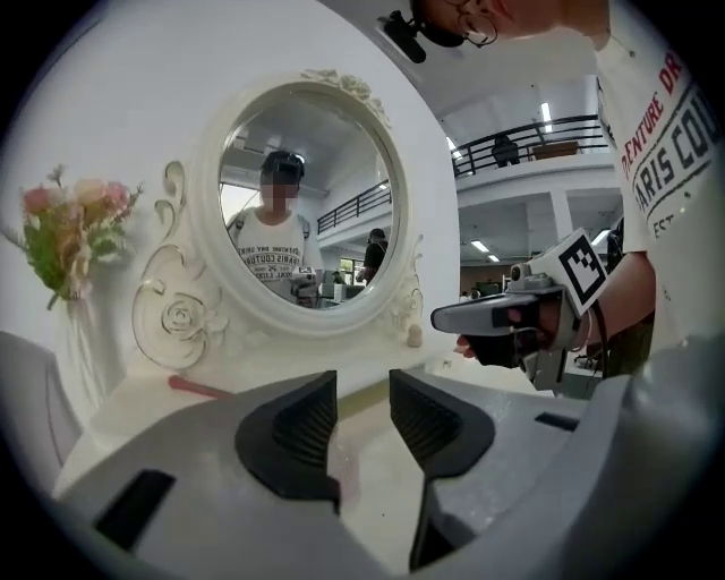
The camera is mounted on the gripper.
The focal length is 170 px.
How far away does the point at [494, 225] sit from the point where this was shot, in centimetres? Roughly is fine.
The point at [494, 225] sits about 332cm away.
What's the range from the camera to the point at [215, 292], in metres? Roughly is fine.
It's roughly 0.21m from the lens.
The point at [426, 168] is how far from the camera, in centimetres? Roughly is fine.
About 60cm.
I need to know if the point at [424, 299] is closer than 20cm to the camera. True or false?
False
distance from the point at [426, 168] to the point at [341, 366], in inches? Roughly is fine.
Around 31in, point to point.
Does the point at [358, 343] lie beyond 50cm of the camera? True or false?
False
